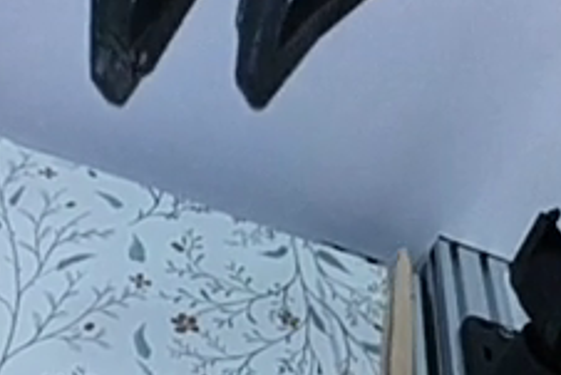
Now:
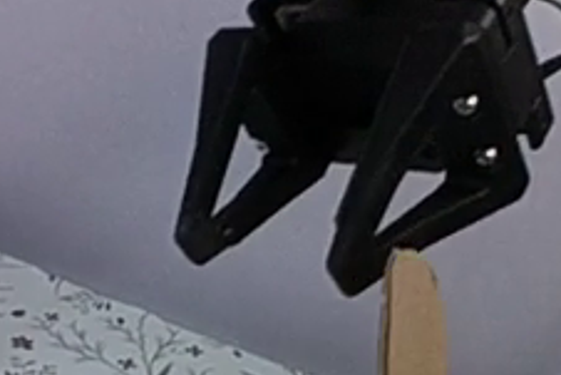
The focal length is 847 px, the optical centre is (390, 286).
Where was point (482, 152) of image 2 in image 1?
moved
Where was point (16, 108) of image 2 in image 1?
out of view
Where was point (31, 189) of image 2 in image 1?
out of view
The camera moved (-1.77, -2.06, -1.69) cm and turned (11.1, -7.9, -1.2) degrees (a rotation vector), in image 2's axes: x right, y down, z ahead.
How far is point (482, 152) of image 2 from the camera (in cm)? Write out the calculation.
In image 1: it moved, so can't triangulate
Depth by eye ≈ 25.6 cm
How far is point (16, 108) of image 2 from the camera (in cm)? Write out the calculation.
In image 1: out of view, so can't triangulate
Depth by eye ≈ 68.9 cm
